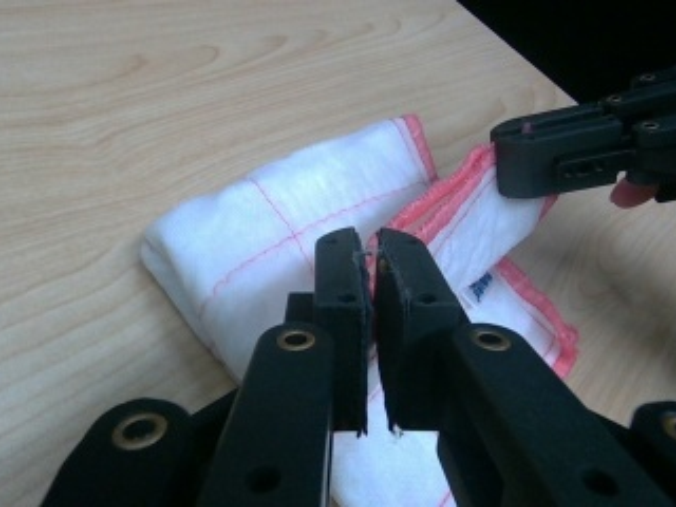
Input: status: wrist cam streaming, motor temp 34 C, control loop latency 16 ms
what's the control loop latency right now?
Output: Control loop latency is 16 ms.
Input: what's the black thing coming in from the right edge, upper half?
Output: another gripper's jaw
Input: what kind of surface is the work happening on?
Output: light wood-grain tabletop
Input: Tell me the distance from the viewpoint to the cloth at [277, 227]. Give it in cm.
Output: The distance from the camera to the cloth at [277, 227] is 16.2 cm.
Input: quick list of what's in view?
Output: folded cloth, two black grippers, fingertip, table
